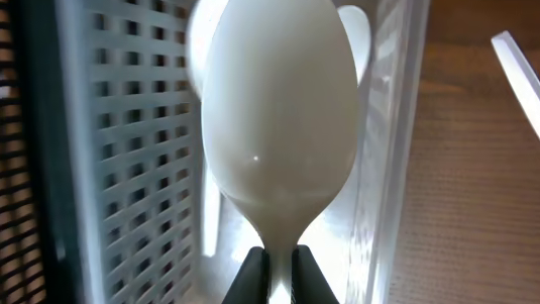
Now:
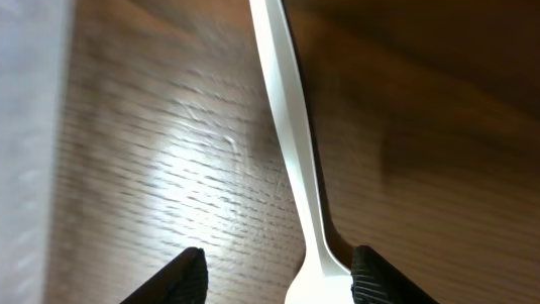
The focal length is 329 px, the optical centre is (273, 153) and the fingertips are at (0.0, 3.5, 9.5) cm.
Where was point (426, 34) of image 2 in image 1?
out of view
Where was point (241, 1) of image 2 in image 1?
[492, 62]
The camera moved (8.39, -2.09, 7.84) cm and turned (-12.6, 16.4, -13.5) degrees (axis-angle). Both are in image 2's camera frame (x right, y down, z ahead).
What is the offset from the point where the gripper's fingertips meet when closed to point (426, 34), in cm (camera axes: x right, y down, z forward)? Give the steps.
In image 1: out of view, so can't triangulate
Depth by eye ≈ 10.1 cm
Right of the camera = (x − centre x) × depth / focal length = (426 − 273) × 10.1 / 329 = 4.7 cm
Down from the camera = (y − centre y) × depth / focal length = (34 − 153) × 10.1 / 329 = -3.7 cm
From the fingertips = (right, down, depth) − fingertips = (4.7, -3.7, 10.1) − (0.0, 3.5, 9.5) = (4.7, -7.2, 0.6) cm
Would the fingertips close on that exact spot? no
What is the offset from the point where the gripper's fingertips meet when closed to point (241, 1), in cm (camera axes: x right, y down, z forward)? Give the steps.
In image 1: (492, 62)
Lens distortion: small
With the camera's turn undone = (492, 62) rotated by (12.6, -16.4, 13.5) degrees = (406, 39)
Shift in x = 406 − 241 = 165 px
Pixels from centre = 406 − 273 = 133 px
Depth = (focal length × move right − pixels from centre × move ahead) / shift = (329 × 8.39 − 133 × 7.84) / 165 = (2760.31 − 1042.72) / 165 = 1717.59 / 165 = 10.4 cm
Right of the camera = (x − centre x) × depth / focal length = (241 − 273) × 10.4 / 329 = -1.0 cm
Down from the camera = (y − centre y) × depth / focal length = (1 − 153) × 10.4 / 329 = -4.8 cm
From the fingertips = (right, down, depth) − fingertips = (-1.0, -4.8, 10.4) − (0.0, 3.5, 9.5) = (-1.0, -8.3, 0.9) cm
Would the fingertips close on that exact spot? no
